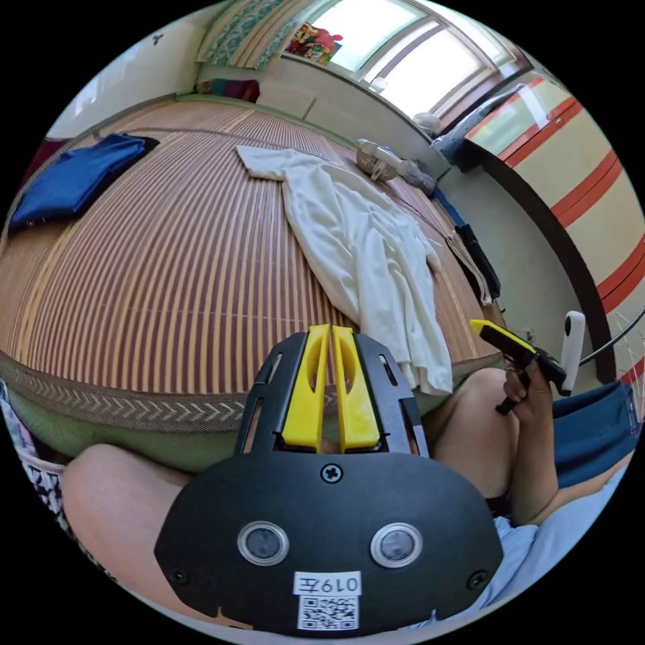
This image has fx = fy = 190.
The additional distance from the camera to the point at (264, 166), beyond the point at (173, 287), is 166 mm.
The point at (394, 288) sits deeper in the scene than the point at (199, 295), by 208 mm.
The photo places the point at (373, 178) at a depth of 860 mm.
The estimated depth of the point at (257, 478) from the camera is 44 mm.
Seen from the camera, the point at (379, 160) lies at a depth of 774 mm.
